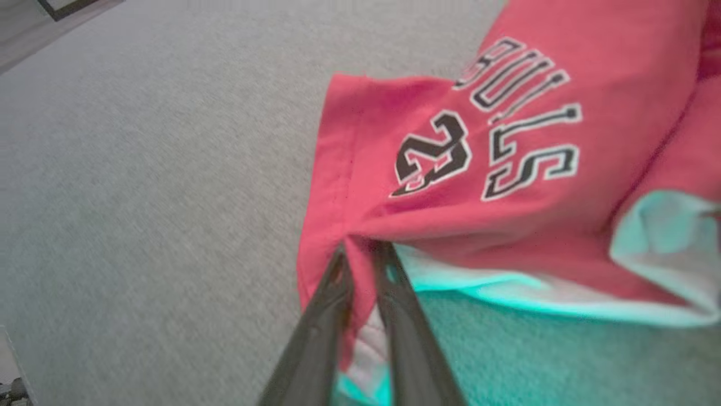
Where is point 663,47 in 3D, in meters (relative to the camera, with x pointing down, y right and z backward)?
(-0.054, 0.091, -0.077)

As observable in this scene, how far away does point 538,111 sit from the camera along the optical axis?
8.1 centimetres

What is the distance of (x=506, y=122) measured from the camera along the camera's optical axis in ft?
0.28

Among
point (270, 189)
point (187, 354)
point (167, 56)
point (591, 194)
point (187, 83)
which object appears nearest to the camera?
point (591, 194)

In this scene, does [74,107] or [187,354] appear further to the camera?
[74,107]

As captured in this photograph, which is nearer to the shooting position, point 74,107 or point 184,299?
point 184,299

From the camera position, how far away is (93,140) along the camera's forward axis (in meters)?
0.19

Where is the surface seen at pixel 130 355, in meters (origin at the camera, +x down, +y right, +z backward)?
(0.056, -0.099, -0.116)

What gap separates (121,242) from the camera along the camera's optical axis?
14.1 cm

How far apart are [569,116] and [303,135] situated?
11.7 centimetres

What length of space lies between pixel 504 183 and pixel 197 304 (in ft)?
0.42

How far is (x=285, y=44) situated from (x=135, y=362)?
0.21 meters

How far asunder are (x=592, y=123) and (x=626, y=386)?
0.262 ft

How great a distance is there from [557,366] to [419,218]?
65 mm

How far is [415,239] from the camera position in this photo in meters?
0.10

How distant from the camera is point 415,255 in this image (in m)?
0.10

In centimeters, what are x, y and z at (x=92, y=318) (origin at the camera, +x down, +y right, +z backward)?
(4.5, -12.9, -12.7)

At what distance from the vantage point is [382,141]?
4.85 inches

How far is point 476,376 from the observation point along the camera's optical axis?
89 mm

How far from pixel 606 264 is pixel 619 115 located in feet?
0.14

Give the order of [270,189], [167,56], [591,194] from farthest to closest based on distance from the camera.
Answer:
[167,56]
[270,189]
[591,194]

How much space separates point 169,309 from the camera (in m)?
0.12

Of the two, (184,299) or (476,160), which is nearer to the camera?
(476,160)
